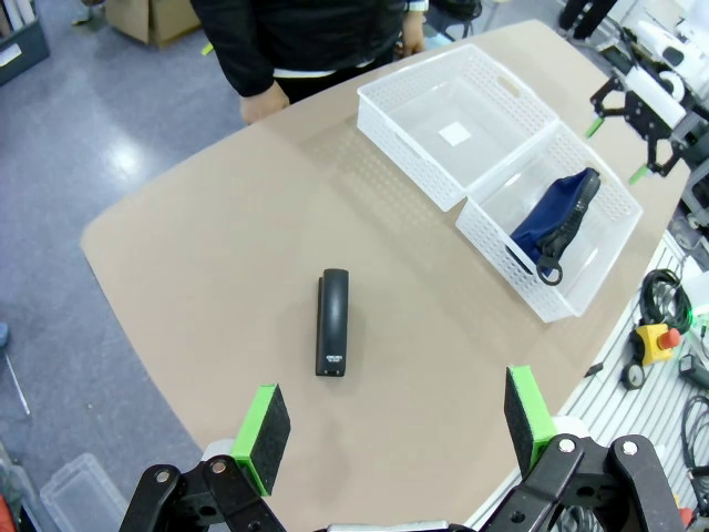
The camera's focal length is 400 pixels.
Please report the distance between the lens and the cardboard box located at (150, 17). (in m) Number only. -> 1.653
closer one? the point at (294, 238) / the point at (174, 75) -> point at (294, 238)
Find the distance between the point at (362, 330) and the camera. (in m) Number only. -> 0.476
